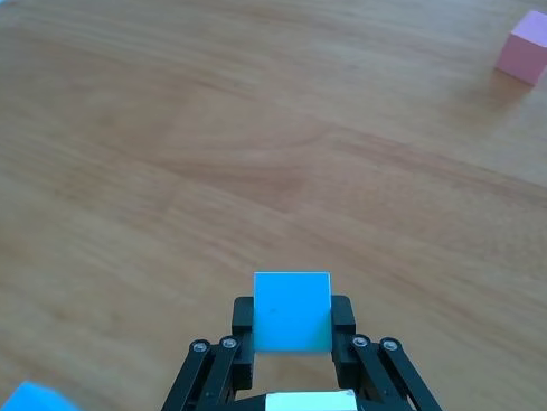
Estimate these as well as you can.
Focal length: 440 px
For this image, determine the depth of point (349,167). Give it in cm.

27.9 centimetres, roughly.

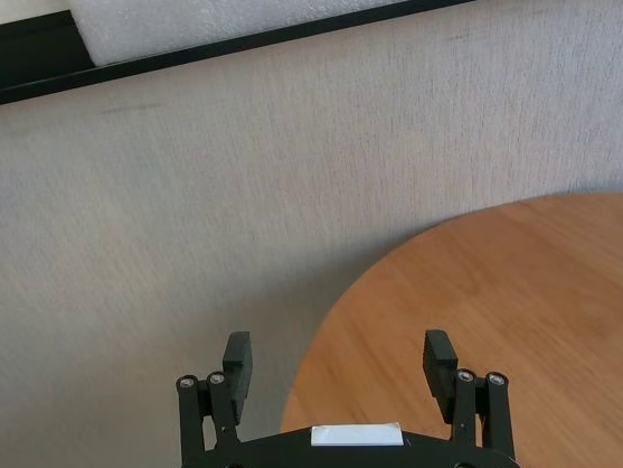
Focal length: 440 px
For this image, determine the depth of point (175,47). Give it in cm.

36.4 centimetres, roughly.

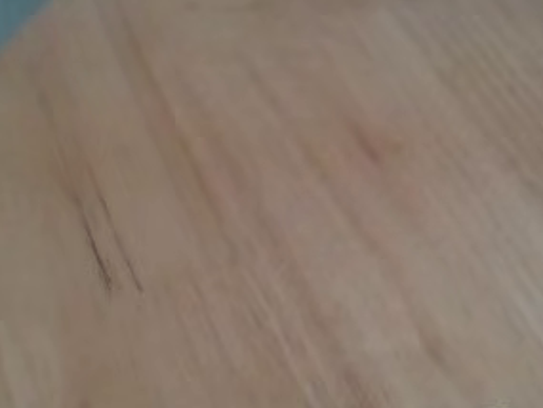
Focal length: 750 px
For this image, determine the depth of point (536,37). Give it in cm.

31.4 centimetres, roughly.

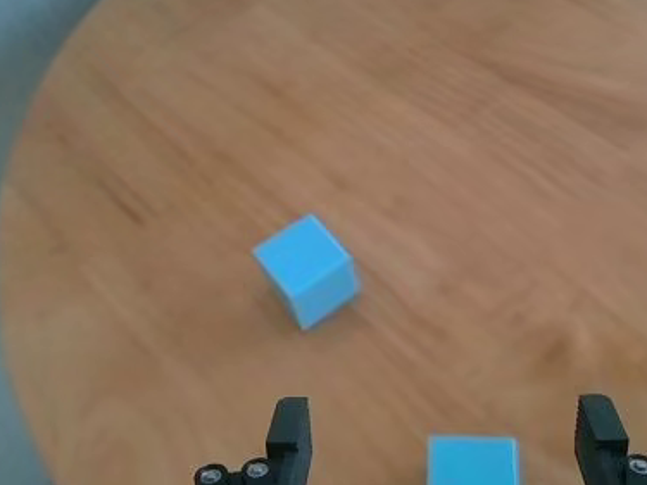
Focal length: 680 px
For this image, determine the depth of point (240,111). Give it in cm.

38.1 centimetres, roughly.

